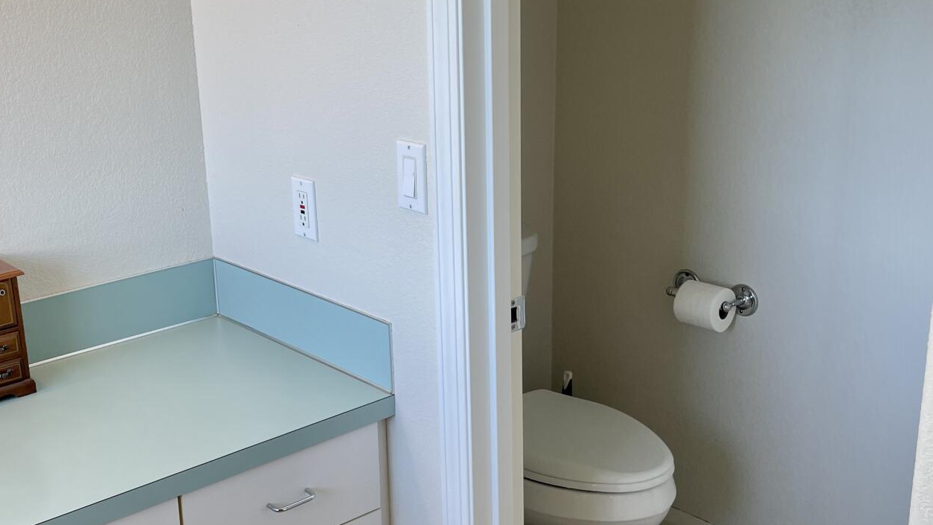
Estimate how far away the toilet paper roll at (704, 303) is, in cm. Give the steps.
Opposite edges: (672, 297), (736, 314)
Real size: about 15.3 cm
Apparent size = sqrt((736 - 672)^2 + (314 - 297)^2) = 66 px
Focal length: about 1120 px
Distance = focal length * real size / apparent size = 1120 * 15.3 / 66 = 259.6 cm
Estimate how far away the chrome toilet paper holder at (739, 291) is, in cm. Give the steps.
Opposite edges: (671, 281), (758, 304)
Real size: about 21.1 cm
Apparent size = sqrt((758 - 671)^2 + (304 - 281)^2) = 90 px
Distance = focal length * real size / apparent size = 1120 * 21.1 / 90 = 262.6 cm
